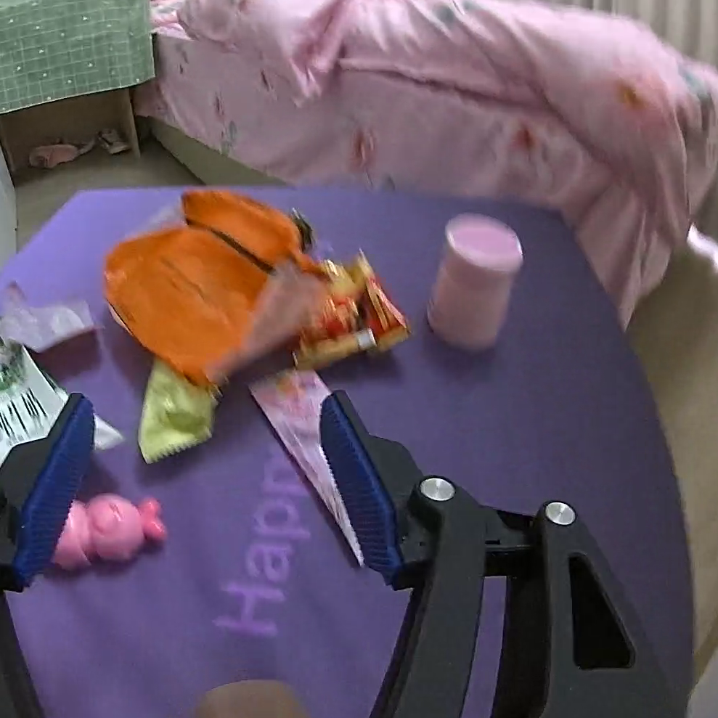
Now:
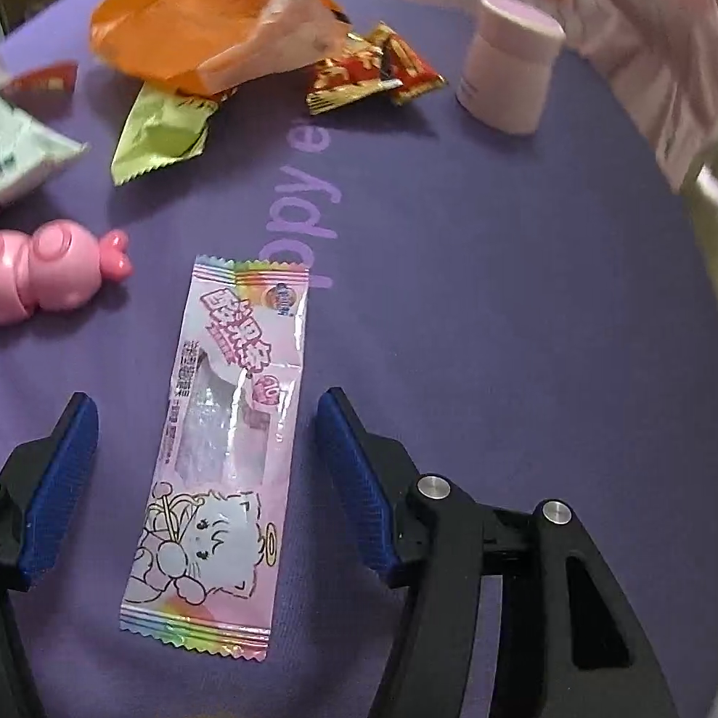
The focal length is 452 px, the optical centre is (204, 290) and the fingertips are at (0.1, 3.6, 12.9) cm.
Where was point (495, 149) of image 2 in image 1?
[458, 380]
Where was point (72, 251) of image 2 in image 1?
[122, 523]
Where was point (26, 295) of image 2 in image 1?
[89, 551]
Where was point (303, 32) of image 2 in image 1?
[289, 315]
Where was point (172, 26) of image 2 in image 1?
[178, 294]
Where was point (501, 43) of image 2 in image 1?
[463, 280]
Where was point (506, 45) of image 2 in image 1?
[468, 282]
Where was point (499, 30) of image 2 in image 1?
[461, 269]
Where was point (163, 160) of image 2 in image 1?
[181, 439]
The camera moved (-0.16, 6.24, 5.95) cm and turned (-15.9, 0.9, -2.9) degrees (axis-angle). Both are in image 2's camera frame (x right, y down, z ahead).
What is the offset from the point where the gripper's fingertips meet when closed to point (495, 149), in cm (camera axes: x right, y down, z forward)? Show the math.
In image 1: (458, 380)
Lens distortion: too large to triangulate
Depth ≈ 18.9 cm
Right of the camera ≈ 15.0 cm
Down from the camera ≈ -7.3 cm
From the fingertips = (right, down, depth) - fingertips = (15.0, -7.3, 18.9) - (0.1, 3.6, 12.9) = (14.9, -10.9, 6.0) cm
Is that point where the fingertips would close? no
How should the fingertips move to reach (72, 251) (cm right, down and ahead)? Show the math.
In image 1: (122, 523)
Lens distortion: too large to triangulate
Depth ≈ 14.0 cm
Right of the camera = (x - centre x) · depth / focal length = (72 - 204) · 14.0 / 452 = -4.1 cm
Down from the camera = (y - centre y) · depth / focal length = (251 - 290) · 14.0 / 452 = -1.2 cm
From the fingertips = (right, down, depth) - fingertips = (-4.1, -1.2, 14.0) - (0.1, 3.6, 12.9) = (-4.2, -4.8, 1.1) cm
Is that point where the fingertips would close? no
